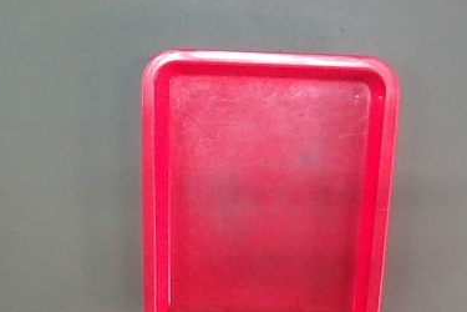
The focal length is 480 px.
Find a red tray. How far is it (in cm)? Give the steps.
Position in the image: (268, 146)
Opposite edges: (143, 199), (388, 208)
Apparent span = sqrt((388 - 143)**2 + (208 - 199)**2) = 245 px
True span ~ 26.3 cm
Depth = focal length * true span / apparent span = 480 * 26.3 / 245 = 51.5 cm
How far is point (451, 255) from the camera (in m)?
0.548
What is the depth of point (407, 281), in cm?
55.6
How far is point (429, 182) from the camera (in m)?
0.533
